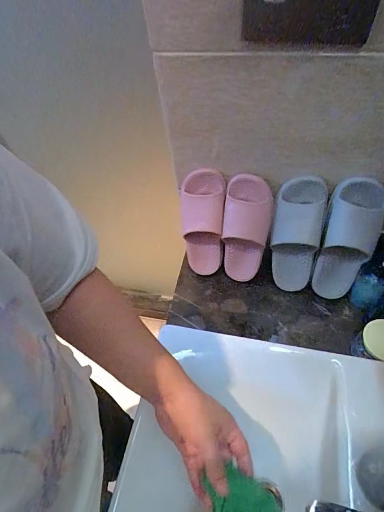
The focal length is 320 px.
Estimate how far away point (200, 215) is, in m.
0.708
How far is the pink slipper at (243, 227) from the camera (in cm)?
73.9
